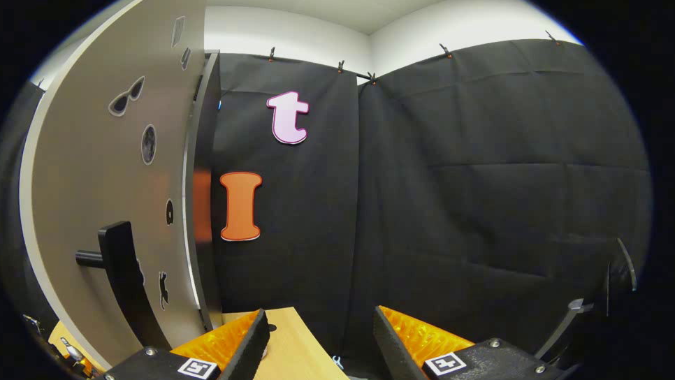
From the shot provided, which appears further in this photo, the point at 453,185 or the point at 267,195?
the point at 267,195

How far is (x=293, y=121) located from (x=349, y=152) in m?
0.319

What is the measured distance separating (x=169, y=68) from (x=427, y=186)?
2.750 ft

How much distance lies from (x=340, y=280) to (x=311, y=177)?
0.583 m

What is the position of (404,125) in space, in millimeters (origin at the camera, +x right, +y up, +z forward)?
(300, 329, 924)

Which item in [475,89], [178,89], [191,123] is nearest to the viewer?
[178,89]

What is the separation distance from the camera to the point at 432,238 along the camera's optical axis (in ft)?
2.418

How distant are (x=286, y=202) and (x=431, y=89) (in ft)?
2.763

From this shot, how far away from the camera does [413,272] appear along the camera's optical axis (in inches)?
30.20

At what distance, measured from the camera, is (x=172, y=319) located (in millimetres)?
169

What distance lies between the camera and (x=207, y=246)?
19.82 inches

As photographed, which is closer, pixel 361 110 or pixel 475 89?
pixel 475 89

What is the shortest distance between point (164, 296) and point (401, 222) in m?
0.838

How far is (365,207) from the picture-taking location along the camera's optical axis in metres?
1.052

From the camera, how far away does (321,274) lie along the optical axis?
3.180 feet

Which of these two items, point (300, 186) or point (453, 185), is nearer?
point (453, 185)

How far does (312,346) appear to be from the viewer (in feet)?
1.893

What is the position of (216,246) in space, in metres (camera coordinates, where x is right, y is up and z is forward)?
(-0.477, -0.250, 0.761)

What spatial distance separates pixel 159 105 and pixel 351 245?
1.003 meters

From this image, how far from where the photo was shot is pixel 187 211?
33.6 cm

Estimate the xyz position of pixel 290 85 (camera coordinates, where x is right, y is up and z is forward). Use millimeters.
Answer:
(-213, 579, 949)

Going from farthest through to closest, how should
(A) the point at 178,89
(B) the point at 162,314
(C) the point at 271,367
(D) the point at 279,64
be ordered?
1. (D) the point at 279,64
2. (C) the point at 271,367
3. (A) the point at 178,89
4. (B) the point at 162,314

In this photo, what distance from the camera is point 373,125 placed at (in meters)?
1.083
